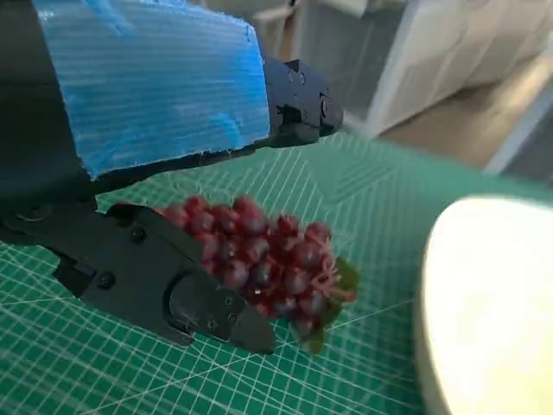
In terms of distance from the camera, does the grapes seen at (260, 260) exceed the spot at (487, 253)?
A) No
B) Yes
A
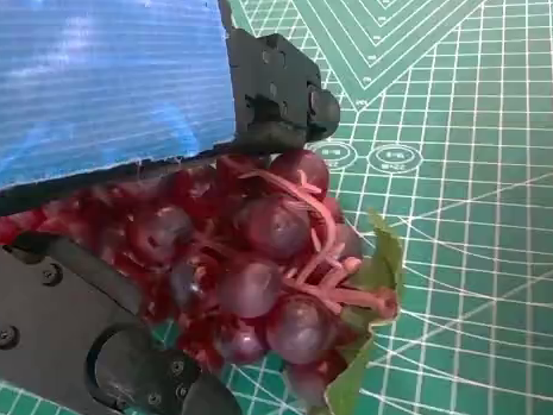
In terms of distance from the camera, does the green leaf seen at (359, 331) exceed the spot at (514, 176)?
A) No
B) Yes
A
